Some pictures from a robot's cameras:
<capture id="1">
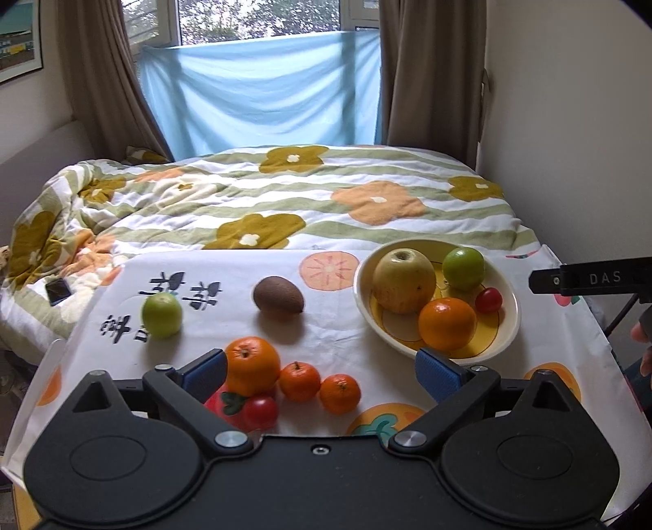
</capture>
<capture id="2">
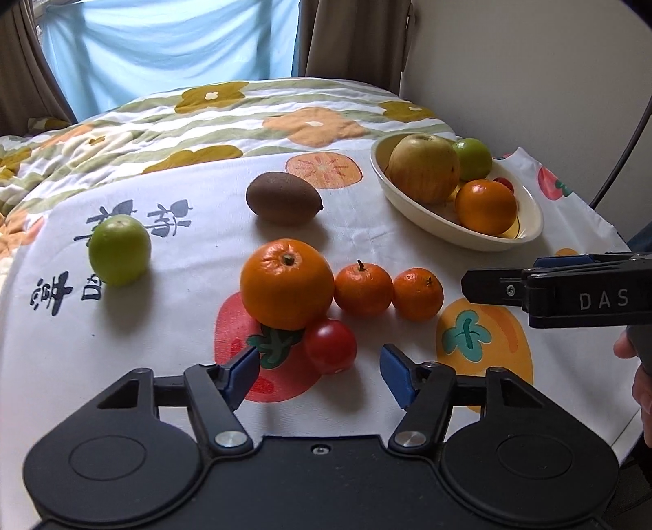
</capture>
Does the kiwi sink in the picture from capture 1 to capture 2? No.
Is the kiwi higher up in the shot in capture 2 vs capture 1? Yes.
